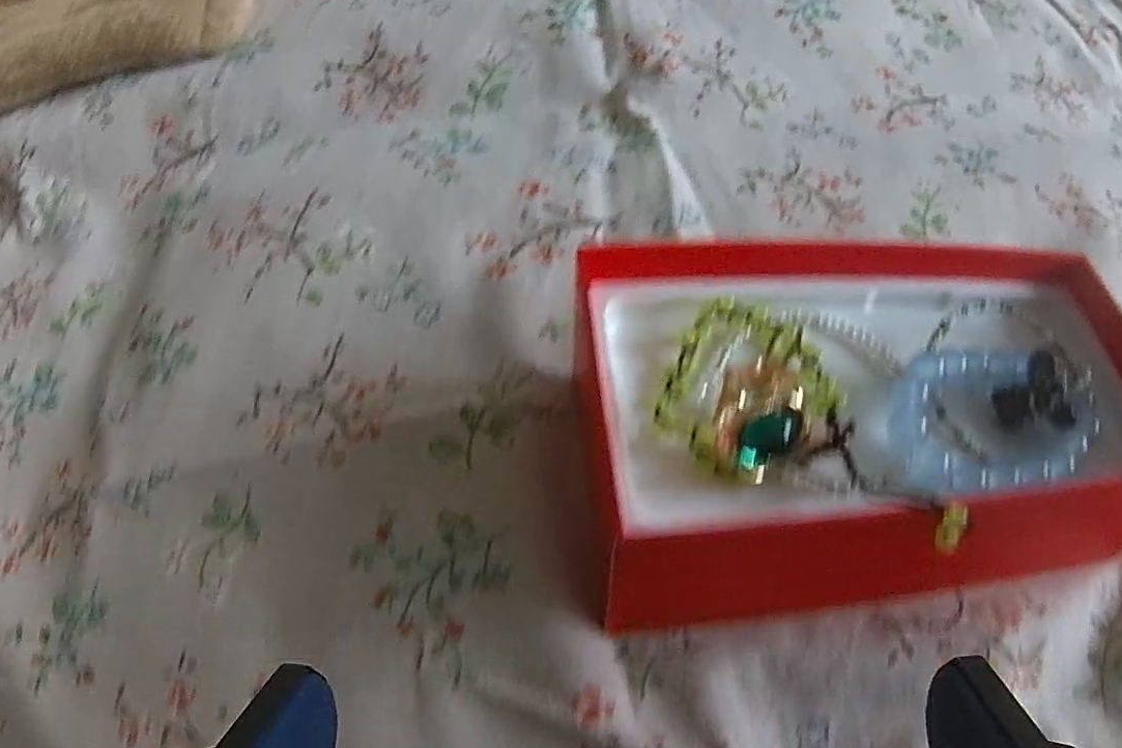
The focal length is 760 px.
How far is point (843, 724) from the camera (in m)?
0.193
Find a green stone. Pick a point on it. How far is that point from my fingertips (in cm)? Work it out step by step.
Where the fingertips would meet: at (635, 639), depth ≈ 13.1 cm
Green stone: at (770, 434), depth ≈ 17.9 cm
Forward = object depth − fingertip depth = 17.9 − 13.1 = 4.8 cm
Right of the fingertips ≈ 3.2 cm
Down from the fingertips ≈ -3.6 cm
Straight-line distance = √(forward² + right² + down²) = √(4.8² + 3.2² + (-3.6)²) = 6.8 cm
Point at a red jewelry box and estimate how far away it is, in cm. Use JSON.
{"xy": [862, 551], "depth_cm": 17.9}
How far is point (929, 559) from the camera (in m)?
0.190
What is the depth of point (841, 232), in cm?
30.0
